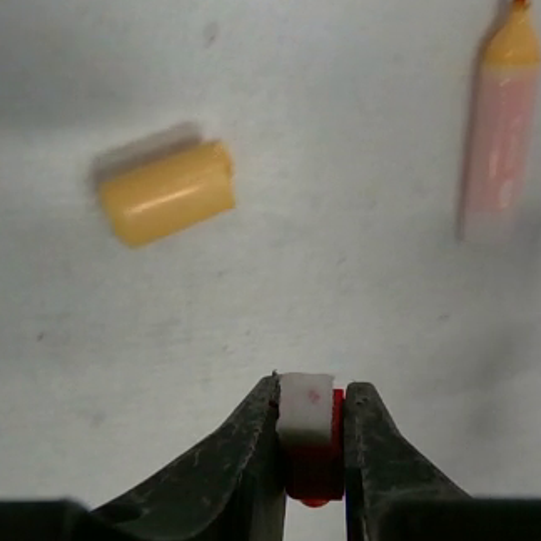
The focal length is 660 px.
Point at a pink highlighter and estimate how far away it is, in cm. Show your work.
Pixel: (510, 72)
Opposite edges: (475, 110), (531, 118)
Apparent size = √((531 - 475)² + (118 - 110)²) = 57 px
Real size ≈ 2.2 cm
Distance from the camera = focal length × real size / apparent size = 660 × 2.2 / 57 = 25.5 cm
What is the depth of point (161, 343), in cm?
25.4
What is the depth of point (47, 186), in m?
0.206
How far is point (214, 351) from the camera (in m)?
0.266
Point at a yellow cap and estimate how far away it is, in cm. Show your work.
Pixel: (182, 189)
Opposite edges: (109, 218), (231, 169)
Apparent size = √((231 - 109)² + (218 - 169)²) = 131 px
Real size ≈ 4.1 cm
Distance from the camera = focal length × real size / apparent size = 660 × 4.1 / 131 = 20.7 cm
